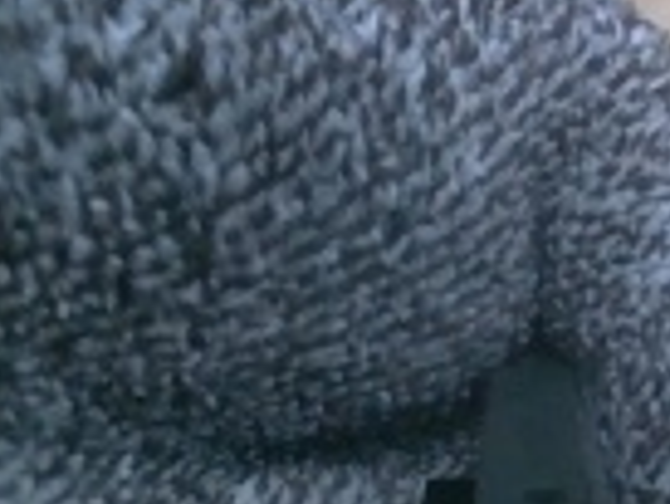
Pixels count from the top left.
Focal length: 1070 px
- the spot at x=349, y=340 depth (from camera) (millimeters): 92
- the spot at x=462, y=281 distance to camera (millimeters): 93
- the spot at x=22, y=17 camera depth (millimeters): 77
- d(the spot at x=462, y=281, the spot at x=124, y=408) (millimeters): 30
- the spot at x=12, y=2 → the spot at x=574, y=335 length (millimeters): 50
- Distance (the spot at x=349, y=340, the spot at x=22, y=17) (millimeters): 35
